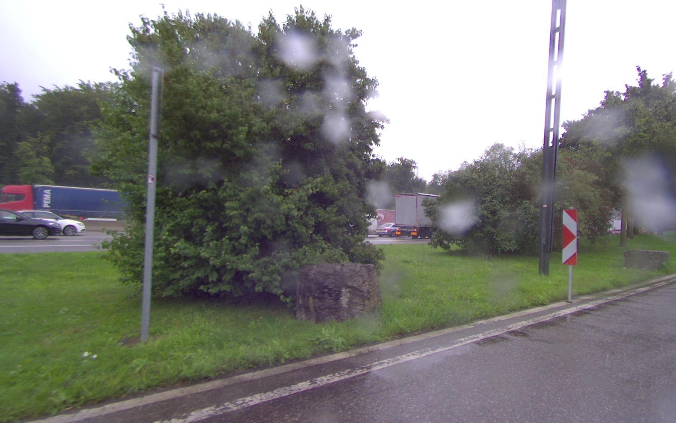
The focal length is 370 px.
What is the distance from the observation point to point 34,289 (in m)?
7.47

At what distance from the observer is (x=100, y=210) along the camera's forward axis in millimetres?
42535

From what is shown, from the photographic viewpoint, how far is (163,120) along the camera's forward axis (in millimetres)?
4802

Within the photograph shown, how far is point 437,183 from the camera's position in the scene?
14.9 metres

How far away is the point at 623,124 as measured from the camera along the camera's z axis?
17.4 metres

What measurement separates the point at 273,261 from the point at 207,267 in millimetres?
941

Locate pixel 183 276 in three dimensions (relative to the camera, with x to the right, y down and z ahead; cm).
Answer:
(-228, 92, 551)

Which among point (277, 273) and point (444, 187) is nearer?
point (277, 273)

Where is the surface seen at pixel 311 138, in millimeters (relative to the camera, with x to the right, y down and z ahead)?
(-451, -1193, 6327)

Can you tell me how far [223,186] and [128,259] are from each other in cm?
158

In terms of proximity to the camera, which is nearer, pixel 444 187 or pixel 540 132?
pixel 540 132

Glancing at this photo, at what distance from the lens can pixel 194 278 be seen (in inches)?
230

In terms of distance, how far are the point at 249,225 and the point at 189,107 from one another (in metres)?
1.69

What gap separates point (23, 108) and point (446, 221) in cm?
8524

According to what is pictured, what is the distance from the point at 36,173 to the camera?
62694 mm

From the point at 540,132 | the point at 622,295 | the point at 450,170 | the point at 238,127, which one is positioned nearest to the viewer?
the point at 238,127

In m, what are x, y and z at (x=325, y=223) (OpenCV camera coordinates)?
(-0.20, 0.19, 6.12)

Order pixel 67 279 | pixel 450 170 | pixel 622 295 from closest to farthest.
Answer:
pixel 622 295 < pixel 67 279 < pixel 450 170

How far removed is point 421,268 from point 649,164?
13890 mm

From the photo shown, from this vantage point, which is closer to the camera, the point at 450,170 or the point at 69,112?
the point at 450,170

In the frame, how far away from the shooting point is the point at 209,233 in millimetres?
5522

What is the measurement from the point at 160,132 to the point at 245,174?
1230mm

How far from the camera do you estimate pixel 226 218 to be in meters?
5.87
